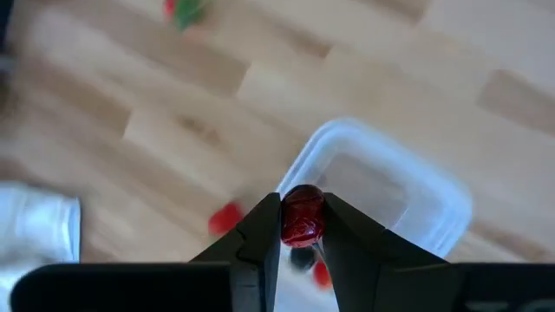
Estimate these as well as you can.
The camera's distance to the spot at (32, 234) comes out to 33.4cm.
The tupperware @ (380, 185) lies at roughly 24.7cm from the camera.
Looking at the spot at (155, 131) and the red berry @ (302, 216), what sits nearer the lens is the red berry @ (302, 216).
